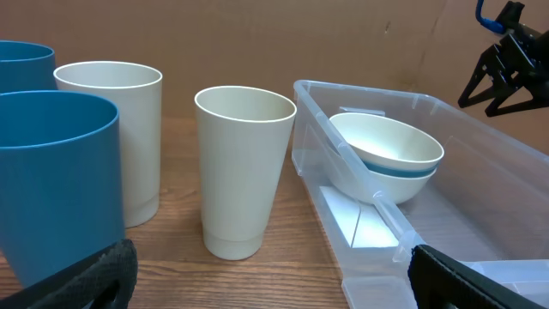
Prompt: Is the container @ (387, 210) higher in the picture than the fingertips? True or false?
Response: True

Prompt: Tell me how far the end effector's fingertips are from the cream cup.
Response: 0.141m

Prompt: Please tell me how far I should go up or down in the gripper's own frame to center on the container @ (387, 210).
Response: Down 0.050m

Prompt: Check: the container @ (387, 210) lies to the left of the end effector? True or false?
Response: False

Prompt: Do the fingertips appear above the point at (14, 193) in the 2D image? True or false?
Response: False

